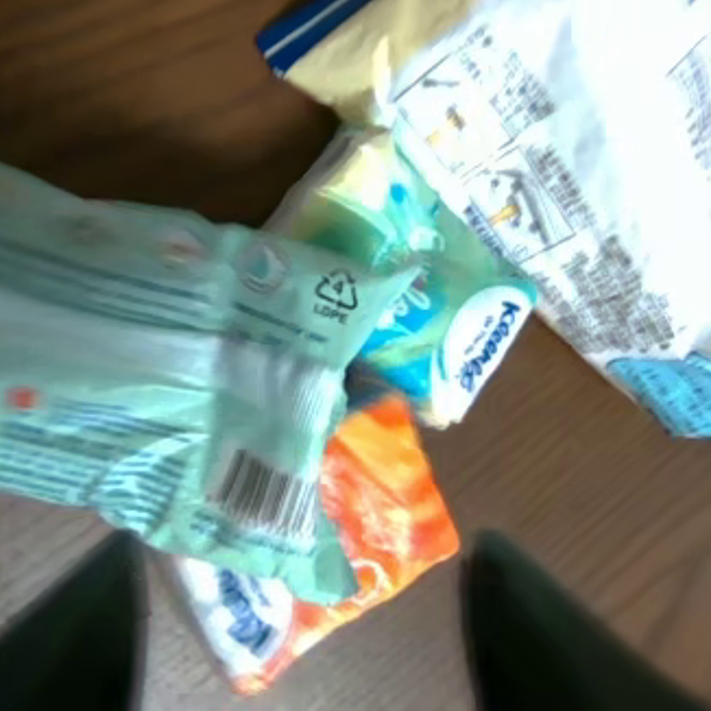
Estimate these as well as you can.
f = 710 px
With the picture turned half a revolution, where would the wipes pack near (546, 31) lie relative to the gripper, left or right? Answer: Left
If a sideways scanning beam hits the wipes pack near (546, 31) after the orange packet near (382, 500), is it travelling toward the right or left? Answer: Right
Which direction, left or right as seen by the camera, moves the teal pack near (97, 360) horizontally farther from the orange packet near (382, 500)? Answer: Left
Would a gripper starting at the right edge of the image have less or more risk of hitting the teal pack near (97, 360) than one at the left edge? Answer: Less
